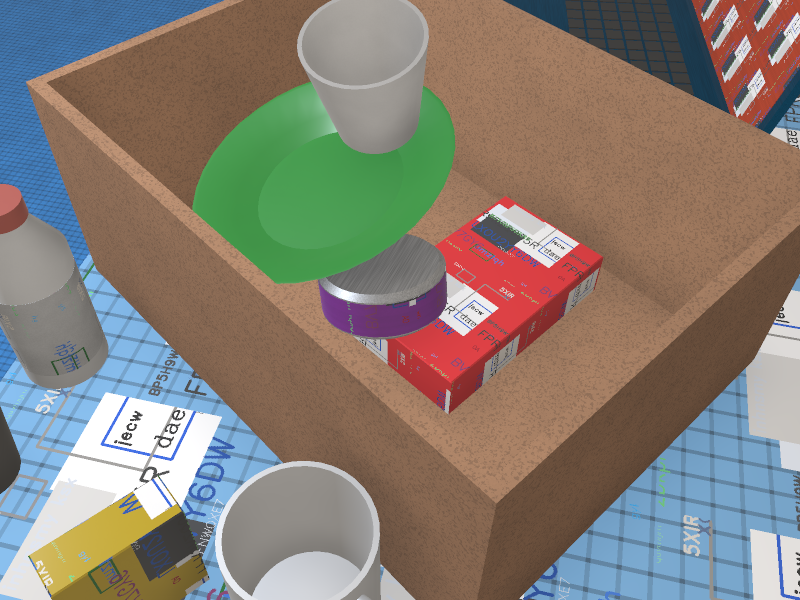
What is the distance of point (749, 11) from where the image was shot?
76.8cm

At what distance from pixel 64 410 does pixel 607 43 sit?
0.63 metres

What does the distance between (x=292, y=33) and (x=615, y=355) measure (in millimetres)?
346

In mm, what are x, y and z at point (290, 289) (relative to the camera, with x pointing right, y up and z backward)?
(-84, 8, -634)

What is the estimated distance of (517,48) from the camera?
599 mm

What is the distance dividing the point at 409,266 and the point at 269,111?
0.19m

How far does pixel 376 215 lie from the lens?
560 mm

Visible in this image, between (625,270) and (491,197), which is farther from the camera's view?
(491,197)

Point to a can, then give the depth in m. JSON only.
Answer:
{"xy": [388, 292], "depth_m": 0.515}

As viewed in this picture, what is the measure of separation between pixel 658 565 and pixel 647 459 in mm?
64

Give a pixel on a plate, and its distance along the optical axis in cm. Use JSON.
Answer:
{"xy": [319, 187], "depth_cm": 59.2}

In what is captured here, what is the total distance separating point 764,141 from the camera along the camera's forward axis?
0.49 m

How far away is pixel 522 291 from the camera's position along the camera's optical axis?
586mm

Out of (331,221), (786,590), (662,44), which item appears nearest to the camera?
(786,590)

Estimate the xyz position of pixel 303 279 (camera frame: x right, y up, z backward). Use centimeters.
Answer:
(-6.1, 1.3, -52.1)

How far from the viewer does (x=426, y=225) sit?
683mm

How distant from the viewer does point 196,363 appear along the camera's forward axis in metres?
0.57

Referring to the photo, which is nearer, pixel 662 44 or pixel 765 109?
pixel 765 109

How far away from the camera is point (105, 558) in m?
0.41
